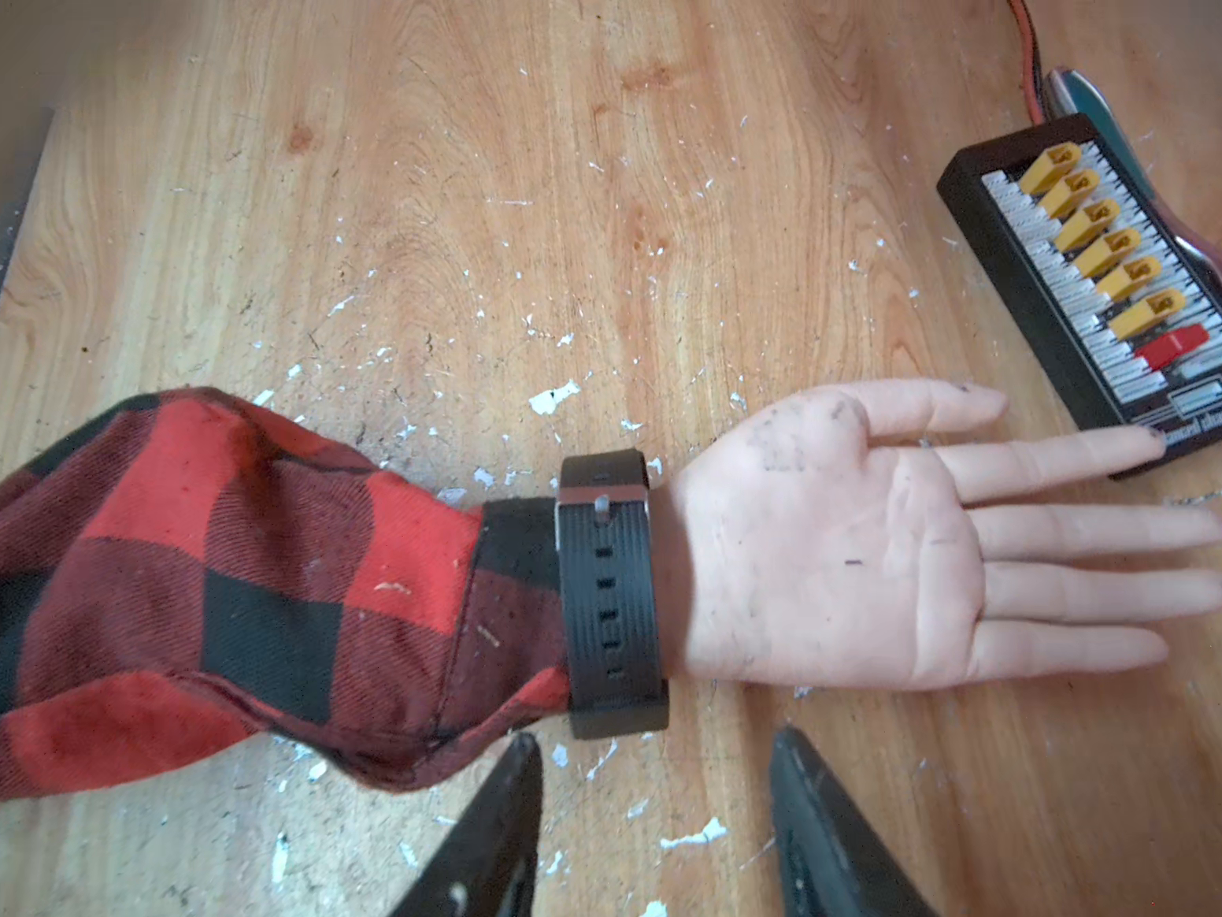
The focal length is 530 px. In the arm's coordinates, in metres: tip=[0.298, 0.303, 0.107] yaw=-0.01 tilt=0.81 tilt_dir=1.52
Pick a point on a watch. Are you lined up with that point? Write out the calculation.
Watch: at (620, 691)
Going straight down, the gripper lands at: (649, 735)
Offset right in the picture ≈ -0.007 m
Offset up in the picture ≈ 0.010 m
Picture right, in the arm's axes = (cos(yaw), sin(yaw)) = (cos(-0.01), sin(-0.01)) = (1.000, -0.010)
Picture up, in the arm's axes = (-sin(yaw), cos(yaw)) = (0.010, 1.000)
Move = offset right × picture right + offset up × picture up = -0.007 × (1.000, -0.010) + 0.010 × (0.010, 1.000) = (-0.007, 0.010) m
Goal = tip + move = (0.298, 0.303) + (-0.007, 0.010) = (0.291, 0.313) m
Length of the move = √((-0.007)² + 0.010²) = 0.012 m
Lined up (within 0.02 m)? 0.012 < 0.02, so yes
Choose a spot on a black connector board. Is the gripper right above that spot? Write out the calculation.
Black connector board: at (1208, 395)
Going straight down, the gripper lands at: (649, 735)
Offset right in the picture ≈ 0.210 m
Offset up in the picture ≈ 0.106 m
Picture right, in the arm's axes = (cos(yaw), sin(yaw)) = (cos(-0.01), sin(-0.01)) = (1.000, -0.010)
Picture up, in the arm's axes = (-sin(yaw), cos(yaw)) = (0.010, 1.000)
Move = offset right × picture right + offset up × picture up = 0.210 × (1.000, -0.010) + 0.106 × (0.010, 1.000) = (0.211, 0.104) m
Goal = tip + move = (0.298, 0.303) + (0.211, 0.104) = (0.509, 0.407) m
Length of the move = √(0.211² + 0.104²) = 0.235 m
Lined up (within 0.02 m)? 0.235 ≥ 0.02, so no
